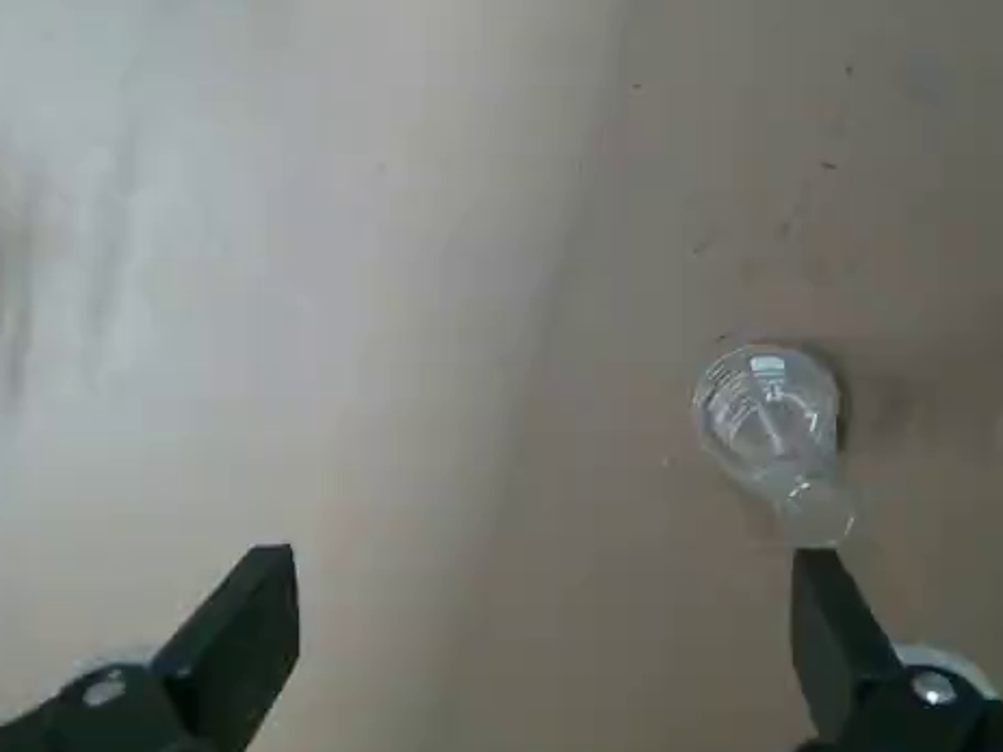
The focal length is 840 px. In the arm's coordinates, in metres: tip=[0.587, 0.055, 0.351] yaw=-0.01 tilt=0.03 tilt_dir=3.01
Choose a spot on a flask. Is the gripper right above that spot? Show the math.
Flask: pixel (770, 410)
Spot straight below the gripper: (602, 287)
Offset right in the image ~ 0.101 m
Offset up in the image ~ -0.076 m
Image right, in the arm's axes = (cos(yaw), sin(yaw)) = (cos(-0.01), sin(-0.01)) = (1.000, -0.010)
Image up, in the arm's axes = (-sin(yaw), cos(yaw)) = (0.010, 1.000)
Move = offset right * image right + offset up * image up = 0.101 * (1.000, -0.010) + (-0.076) * (0.010, 1.000) = (0.100, -0.077) m
New position = tip + move = (0.587, 0.055) + (0.100, -0.077) = (0.687, -0.022) m
Distance to move = sqrt(0.100**2 + (-0.077)**2) = 0.126 m
Lined up (within 0.02 m)? 0.126 >= 0.02, so no
